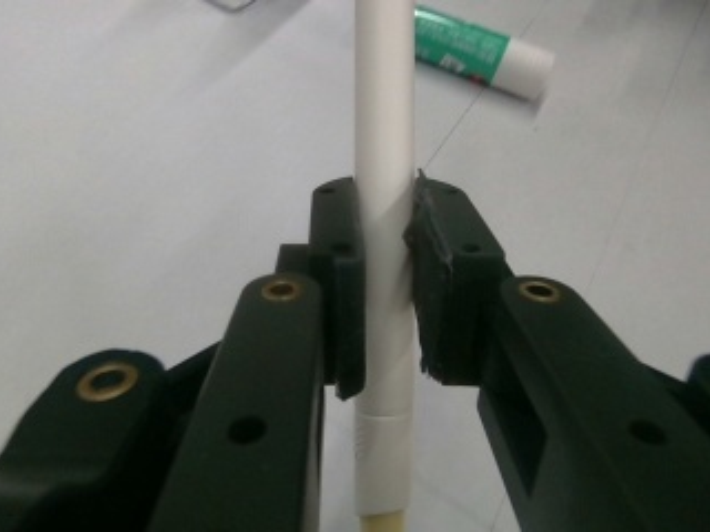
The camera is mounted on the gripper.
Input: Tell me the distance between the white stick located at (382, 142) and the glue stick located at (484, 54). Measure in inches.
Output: I'd say 7.6 in.
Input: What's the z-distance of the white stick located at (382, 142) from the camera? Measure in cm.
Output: That's 8.9 cm.
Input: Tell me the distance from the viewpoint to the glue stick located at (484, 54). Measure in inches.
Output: That's 9.8 in.
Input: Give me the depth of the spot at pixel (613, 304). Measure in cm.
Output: It's roughly 21.1 cm from the lens.
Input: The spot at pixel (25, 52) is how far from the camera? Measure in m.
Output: The camera is 0.237 m from the spot at pixel (25, 52).
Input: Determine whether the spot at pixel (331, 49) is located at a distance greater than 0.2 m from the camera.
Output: yep
